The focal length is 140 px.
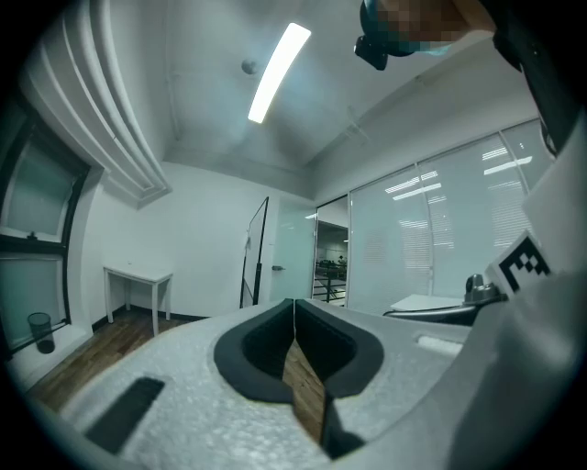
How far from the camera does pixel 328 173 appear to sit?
9.213 feet

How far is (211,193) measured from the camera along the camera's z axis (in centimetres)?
210.6

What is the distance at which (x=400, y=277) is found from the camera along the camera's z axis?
1.346 meters

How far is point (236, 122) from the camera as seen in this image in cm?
200.7

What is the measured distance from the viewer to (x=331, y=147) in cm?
268.6

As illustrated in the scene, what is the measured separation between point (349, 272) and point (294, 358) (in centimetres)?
139.3

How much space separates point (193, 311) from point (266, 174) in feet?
9.223

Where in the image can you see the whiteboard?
(256, 252)

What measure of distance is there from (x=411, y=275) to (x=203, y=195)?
314.7 centimetres

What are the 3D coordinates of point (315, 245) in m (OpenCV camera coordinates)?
(0.472, 0.267, 2.909)

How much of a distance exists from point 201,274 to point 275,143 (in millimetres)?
2835

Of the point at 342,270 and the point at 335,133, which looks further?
the point at 342,270

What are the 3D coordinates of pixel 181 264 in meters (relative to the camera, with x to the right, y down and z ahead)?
(-1.726, 0.489, 1.757)

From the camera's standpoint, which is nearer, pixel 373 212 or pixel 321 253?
pixel 373 212

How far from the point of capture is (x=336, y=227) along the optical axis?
3035mm

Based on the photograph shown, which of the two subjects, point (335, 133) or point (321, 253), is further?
point (321, 253)

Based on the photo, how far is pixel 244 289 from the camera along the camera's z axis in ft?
6.737

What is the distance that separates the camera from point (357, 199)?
2.080 metres
